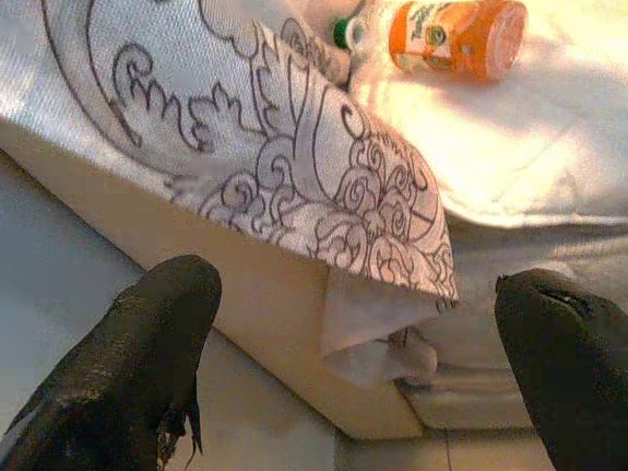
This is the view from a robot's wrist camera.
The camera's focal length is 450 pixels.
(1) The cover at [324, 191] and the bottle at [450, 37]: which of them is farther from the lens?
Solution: The bottle
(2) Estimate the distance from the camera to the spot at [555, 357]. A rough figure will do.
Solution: 8 cm
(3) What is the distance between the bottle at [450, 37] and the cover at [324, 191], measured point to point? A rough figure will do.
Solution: 20 cm
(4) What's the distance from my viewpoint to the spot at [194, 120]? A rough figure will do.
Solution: 16 cm
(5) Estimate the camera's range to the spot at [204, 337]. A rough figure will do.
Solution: 9 cm
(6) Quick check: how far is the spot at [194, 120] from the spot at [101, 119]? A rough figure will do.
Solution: 3 cm
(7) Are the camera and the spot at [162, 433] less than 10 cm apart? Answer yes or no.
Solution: Yes
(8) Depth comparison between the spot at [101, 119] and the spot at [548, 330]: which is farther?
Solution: The spot at [101, 119]
